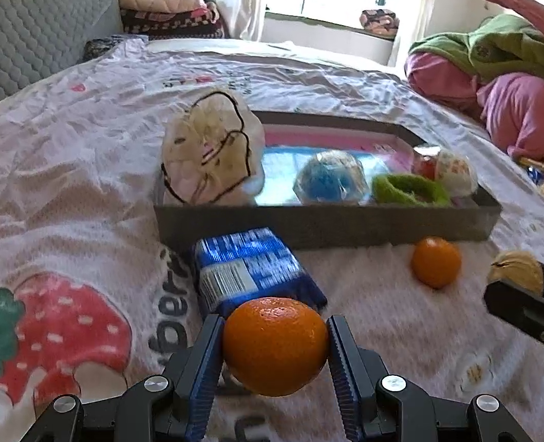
further back: the point at (151, 286) or the point at (82, 200): The point at (82, 200)
direct distance the point at (369, 48)–the shallow grey tray at (325, 228): 312.7cm
the pink printed bedsheet at (42, 177) depth estimate: 25.0cm
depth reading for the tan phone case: No tan phone case in view
